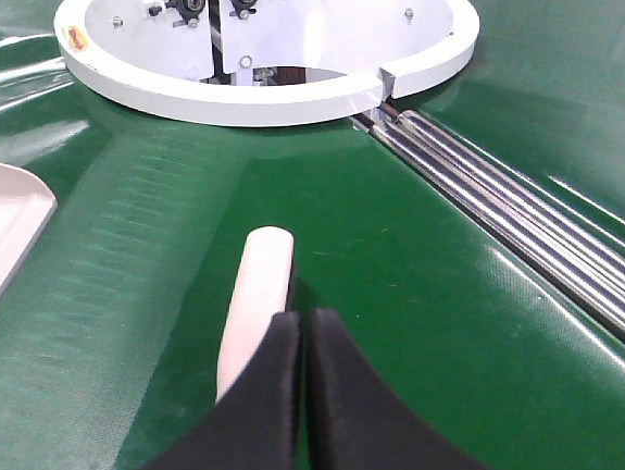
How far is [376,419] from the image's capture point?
7.7cm

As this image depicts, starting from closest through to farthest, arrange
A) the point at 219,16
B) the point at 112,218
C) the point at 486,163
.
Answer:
the point at 112,218 → the point at 486,163 → the point at 219,16

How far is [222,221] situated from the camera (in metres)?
0.51

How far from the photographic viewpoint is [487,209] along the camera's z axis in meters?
0.55

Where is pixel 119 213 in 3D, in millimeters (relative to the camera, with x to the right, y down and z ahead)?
(-185, -20, 512)

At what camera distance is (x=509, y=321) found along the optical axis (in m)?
0.44

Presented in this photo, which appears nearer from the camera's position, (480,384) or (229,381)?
(229,381)

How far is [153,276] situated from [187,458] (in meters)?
0.41

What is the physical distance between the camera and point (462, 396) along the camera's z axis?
0.39 m

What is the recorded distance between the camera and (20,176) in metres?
0.51

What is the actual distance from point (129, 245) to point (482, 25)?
2.399 ft

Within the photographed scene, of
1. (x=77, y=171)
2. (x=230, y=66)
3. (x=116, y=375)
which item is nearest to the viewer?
(x=116, y=375)

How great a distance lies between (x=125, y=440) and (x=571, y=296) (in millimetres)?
367

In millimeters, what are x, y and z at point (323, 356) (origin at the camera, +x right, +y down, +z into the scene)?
(2, 22, 97)

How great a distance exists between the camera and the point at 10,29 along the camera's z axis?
79.7cm

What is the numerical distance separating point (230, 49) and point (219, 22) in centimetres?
6.3

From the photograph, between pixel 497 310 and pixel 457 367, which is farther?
pixel 497 310

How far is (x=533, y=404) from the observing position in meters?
0.39

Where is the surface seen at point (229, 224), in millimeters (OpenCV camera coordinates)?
(-79, -10, 511)

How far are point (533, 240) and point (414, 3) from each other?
61.8 centimetres

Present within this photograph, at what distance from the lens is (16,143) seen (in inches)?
23.09

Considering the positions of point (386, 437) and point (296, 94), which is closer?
point (386, 437)

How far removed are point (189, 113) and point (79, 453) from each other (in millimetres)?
391
